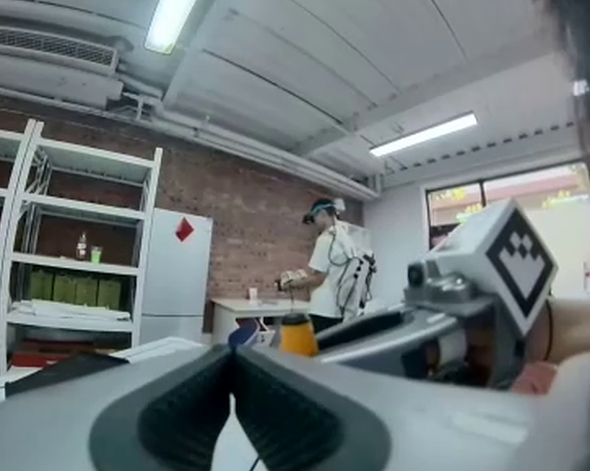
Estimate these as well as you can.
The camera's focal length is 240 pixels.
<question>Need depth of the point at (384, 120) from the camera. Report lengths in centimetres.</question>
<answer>About 259 centimetres from the camera.</answer>
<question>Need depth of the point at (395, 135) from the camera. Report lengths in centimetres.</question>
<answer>Roughly 324 centimetres from the viewpoint.</answer>
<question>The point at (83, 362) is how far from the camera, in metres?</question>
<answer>I'd estimate 0.37 metres.</answer>
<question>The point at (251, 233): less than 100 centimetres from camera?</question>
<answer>no</answer>
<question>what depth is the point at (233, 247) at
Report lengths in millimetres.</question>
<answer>2874 millimetres.</answer>
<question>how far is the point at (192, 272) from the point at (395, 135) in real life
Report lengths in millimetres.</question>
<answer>Close to 3081 millimetres.</answer>
